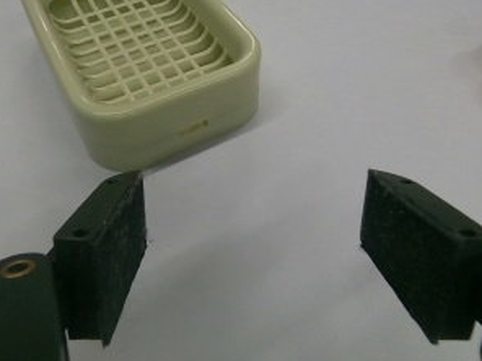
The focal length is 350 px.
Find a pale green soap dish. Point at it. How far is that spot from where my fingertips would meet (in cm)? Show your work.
Where the fingertips would meet: at (246, 197), depth ≈ 11.4 cm
Pale green soap dish: at (152, 49), depth ≈ 18.0 cm
Forward = object depth − fingertip depth = 18.0 − 11.4 = 6.6 cm
Right of the fingertips ≈ -4.2 cm
Down from the fingertips ≈ -7.1 cm
Total distance = √(forward² + right² + down²) = √(6.6² + (-4.2)² + (-7.1)²) = 10.6 cm
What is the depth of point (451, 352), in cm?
11.9
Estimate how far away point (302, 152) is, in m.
0.16
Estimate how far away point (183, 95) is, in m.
0.14
